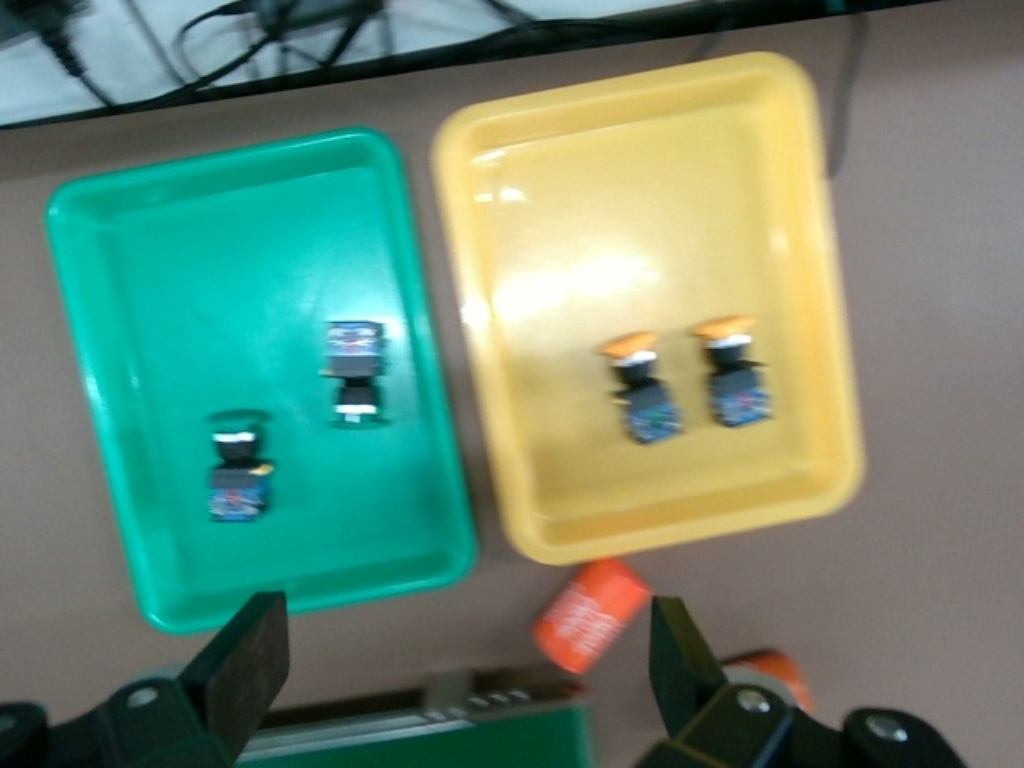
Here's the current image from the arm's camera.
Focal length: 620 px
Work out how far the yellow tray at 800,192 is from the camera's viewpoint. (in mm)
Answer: 442
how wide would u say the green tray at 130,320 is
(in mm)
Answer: 254
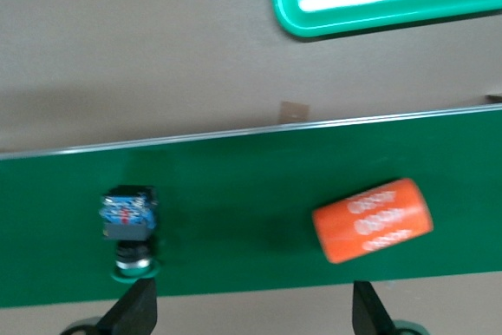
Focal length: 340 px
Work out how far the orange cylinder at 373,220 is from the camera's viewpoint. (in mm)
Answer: 256
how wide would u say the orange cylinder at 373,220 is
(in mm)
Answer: 46
